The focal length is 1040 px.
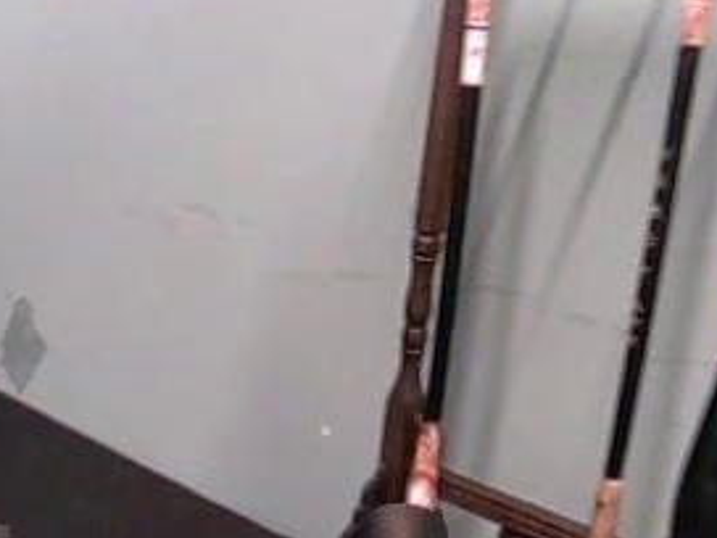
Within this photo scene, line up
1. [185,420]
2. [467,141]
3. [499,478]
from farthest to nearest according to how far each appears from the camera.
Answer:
[185,420]
[499,478]
[467,141]

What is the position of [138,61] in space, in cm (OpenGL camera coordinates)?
(-13.9, 12.9, -68.0)

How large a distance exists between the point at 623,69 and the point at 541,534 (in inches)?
7.67

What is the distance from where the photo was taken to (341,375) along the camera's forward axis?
1.884 feet

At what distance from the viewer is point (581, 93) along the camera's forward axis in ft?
1.51

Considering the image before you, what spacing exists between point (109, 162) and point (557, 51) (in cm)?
35.4

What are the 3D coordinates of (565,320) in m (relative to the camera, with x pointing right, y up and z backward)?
(0.093, -0.024, -0.470)

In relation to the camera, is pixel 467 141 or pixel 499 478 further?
pixel 499 478

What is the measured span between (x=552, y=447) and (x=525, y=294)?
7.2 centimetres

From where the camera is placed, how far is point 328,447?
58.4 centimetres

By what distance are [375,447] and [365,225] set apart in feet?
0.39

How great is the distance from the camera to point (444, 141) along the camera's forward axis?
16.84 inches

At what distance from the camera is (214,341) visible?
2.125 ft

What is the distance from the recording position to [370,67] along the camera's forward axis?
0.55 m

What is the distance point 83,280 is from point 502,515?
42.2 centimetres

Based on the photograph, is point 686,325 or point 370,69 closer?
point 686,325

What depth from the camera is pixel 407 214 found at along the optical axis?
535 mm

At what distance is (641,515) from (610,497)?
0.07 m

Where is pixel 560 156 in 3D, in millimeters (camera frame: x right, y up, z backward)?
(89, 48, -468)

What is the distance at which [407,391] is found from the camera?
0.45 metres

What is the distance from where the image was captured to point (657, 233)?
0.36 meters

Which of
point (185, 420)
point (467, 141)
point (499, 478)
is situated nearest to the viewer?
point (467, 141)

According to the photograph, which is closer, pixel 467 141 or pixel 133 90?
pixel 467 141
